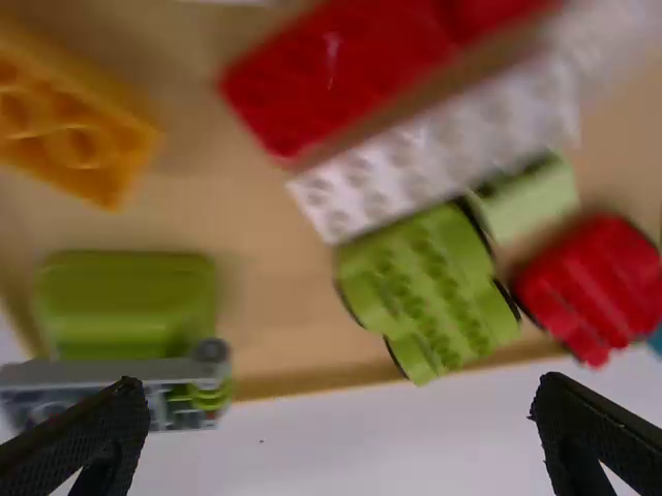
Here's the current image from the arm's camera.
Distance of the red brick seen at (341, 67) from the lens?
(A) 19.9 centimeters
(B) 33.2 centimeters
(C) 11.9 centimeters
Answer:
(C)
Need to know the nearer one: the white brick seen at (415, 156) or the orange brick seen at (71, 118).
(A) the orange brick
(B) the white brick
Answer:
(A)
quick check: the surface at (109, 96) or the surface at (52, 236) closer to cam?
(A) the surface at (52, 236)
(B) the surface at (109, 96)
Answer:
(B)
